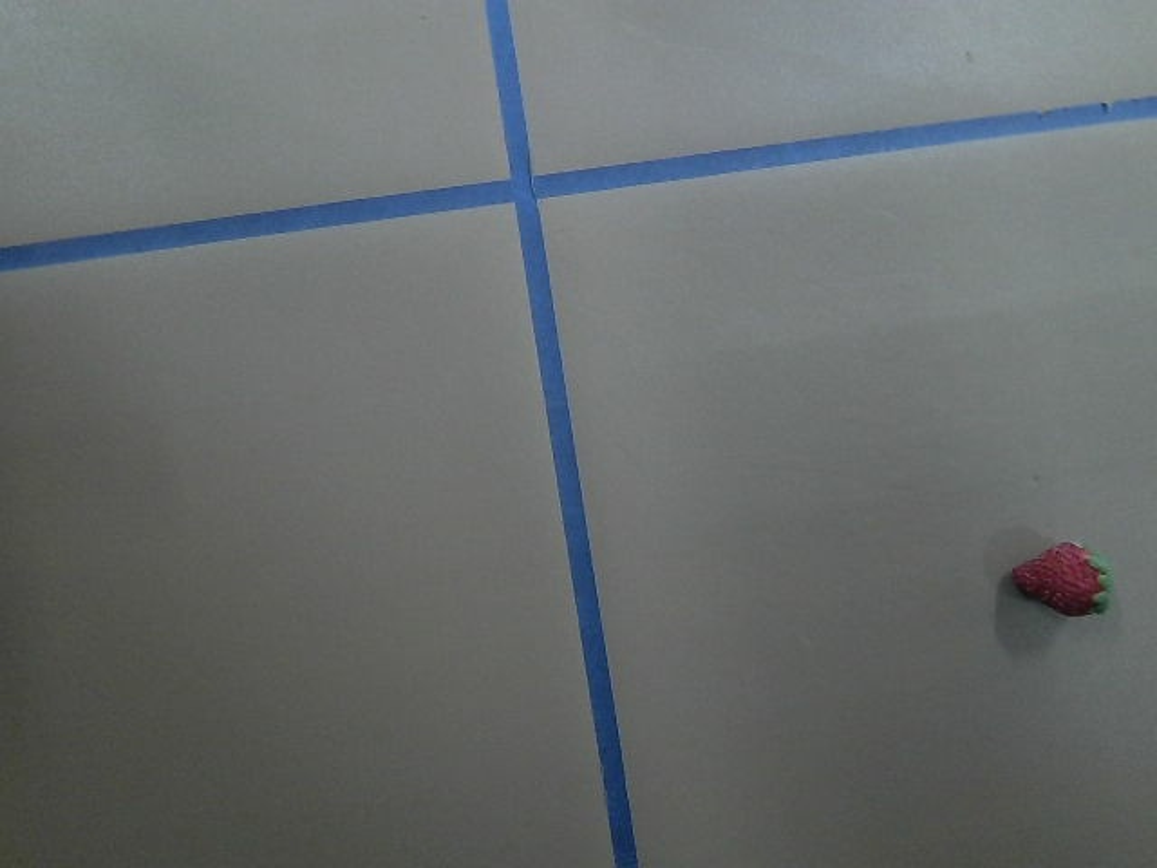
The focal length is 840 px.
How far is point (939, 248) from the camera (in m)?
0.373
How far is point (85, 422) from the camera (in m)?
0.350
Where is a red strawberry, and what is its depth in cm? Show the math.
Location: (1071, 579)
Opposite edges: (1050, 607), (1082, 546)
Size in the image = √((1082 − 1050)² + (607 − 546)²) = 69 px
Actual size ≈ 2.9 cm
Depth = focal length × actual size ÷ size in the image = 840 × 2.9 ÷ 69 = 35.3 cm
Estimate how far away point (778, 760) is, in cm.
36.6
